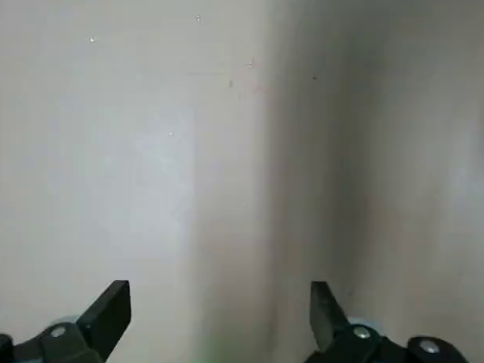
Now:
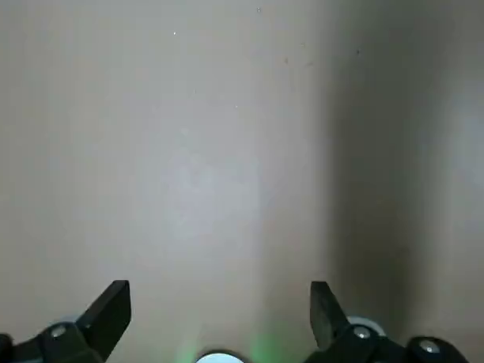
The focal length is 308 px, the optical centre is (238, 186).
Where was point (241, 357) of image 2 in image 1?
out of view
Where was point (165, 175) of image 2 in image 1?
[89, 209]
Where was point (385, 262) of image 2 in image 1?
hidden
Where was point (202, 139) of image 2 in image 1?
[131, 169]
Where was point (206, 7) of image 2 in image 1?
[132, 10]
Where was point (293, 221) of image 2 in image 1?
[237, 262]
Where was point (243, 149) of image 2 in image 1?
[180, 182]
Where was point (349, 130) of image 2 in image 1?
[302, 165]
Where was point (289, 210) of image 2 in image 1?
[233, 250]
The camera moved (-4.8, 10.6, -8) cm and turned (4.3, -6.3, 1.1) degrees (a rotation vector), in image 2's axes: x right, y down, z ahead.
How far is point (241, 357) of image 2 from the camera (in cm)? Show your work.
Same point in image 1: out of view, so can't triangulate
Estimated depth ≈ 69.6 cm
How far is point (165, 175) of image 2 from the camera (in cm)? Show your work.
Same point in image 1: (89, 209)
Lens distortion: small
With the camera's turn undone = (89, 209) rotated by (-4.3, 6.3, -1.1) degrees = (128, 233)
Parallax in y = 233 − 175 = 58 px
Pixels from centre = 233 − 186 = 47 px
Depth = (focal length × move down − pixels from centre × move ahead) / parallax = (308 × 10.6 − 47 × (-8)) / 58 = (3264.8 − (-376)) / 58 = 3640.8 / 58 = 62.8 cm
